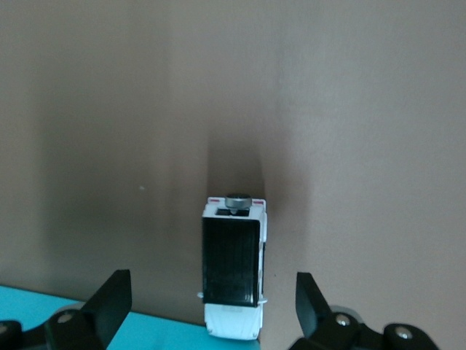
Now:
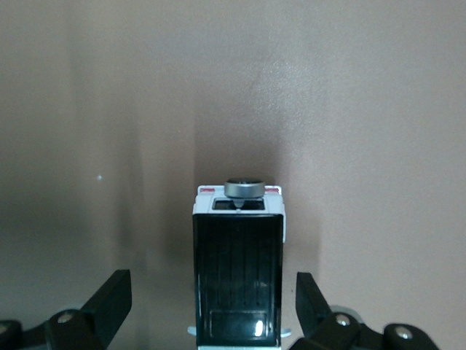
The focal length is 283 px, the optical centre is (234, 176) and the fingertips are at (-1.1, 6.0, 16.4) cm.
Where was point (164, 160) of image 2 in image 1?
[185, 176]
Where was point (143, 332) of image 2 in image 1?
[168, 292]
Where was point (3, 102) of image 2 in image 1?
[79, 136]
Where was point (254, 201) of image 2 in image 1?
[243, 210]
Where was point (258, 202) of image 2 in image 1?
[246, 211]
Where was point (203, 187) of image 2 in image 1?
[211, 198]
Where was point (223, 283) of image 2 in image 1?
[220, 263]
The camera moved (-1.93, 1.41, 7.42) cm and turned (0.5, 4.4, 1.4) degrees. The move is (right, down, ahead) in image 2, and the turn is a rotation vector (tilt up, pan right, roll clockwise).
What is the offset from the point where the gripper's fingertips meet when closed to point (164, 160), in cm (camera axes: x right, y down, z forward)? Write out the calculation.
Match in image 1: (185, 176)
Lens distortion: small
Without the rotation = (185, 176) rotated by (-0.5, -4.4, -1.4) degrees = (162, 180)
Parallax in y = 180 − 160 = 20 px
Pixels from centre = 180 − 176 = 4 px
Depth = (focal length × move down − pixels from centre × move ahead) / parallax = (283 × 1.41 − 4 × 7.42) / 20 = (399.03 − 29.68) / 20 = 369.35 / 20 = 18.5 cm
Right of the camera = (x − centre x) × depth / focal length = (164 − 234) × 18.5 / 283 = -4.6 cm
Down from the camera = (y − centre y) × depth / focal length = (160 − 176) × 18.5 / 283 = -1.0 cm
From the fingertips = (right, down, depth) − fingertips = (-4.6, -1.0, 18.5) − (-1.1, 6.0, 16.4) = (-3.5, -7.0, 2.1) cm
Would closing now pinch that exact spot? no
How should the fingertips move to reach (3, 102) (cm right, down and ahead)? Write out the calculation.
Match in image 1: (79, 136)
Lens distortion: small
Without the rotation = (79, 136) rotated by (-0.5, -4.4, -1.4) degrees = (49, 141)
Parallax in x = 49 − 3 = 46 px
Pixels from centre = 49 − 234 = -185 px
Depth = (focal length × move right − pixels from centre × move ahead) / parallax = (283 × (-1.93) − (-185) × 7.42) / 46 = (-546.19 − (-1372.7)) / 46 = 826.51 / 46 = 18.0 cm
Right of the camera ≈ -14.9 cm
Down from the camera ≈ -4.7 cm
From the fingertips = (right, down, depth) − fingertips = (-14.9, -4.7, 18.0) − (-1.1, 6.0, 16.4) = (-13.8, -10.7, 1.6) cm
Would closing now pinch that exact spot? no
